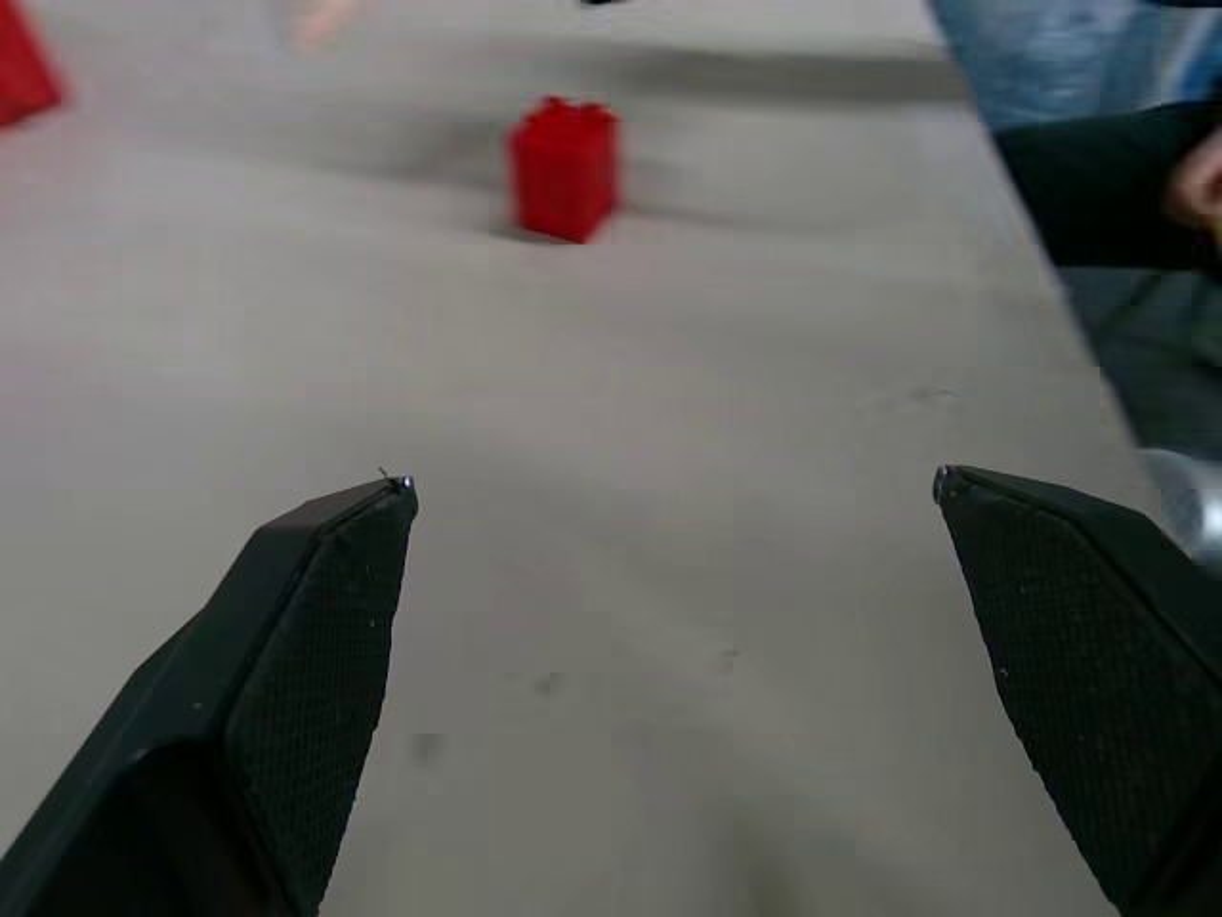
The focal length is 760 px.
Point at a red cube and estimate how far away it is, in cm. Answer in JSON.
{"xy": [566, 170], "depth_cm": 26.6}
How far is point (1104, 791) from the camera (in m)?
0.07
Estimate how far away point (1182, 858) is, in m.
0.06
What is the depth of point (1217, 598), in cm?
6.4
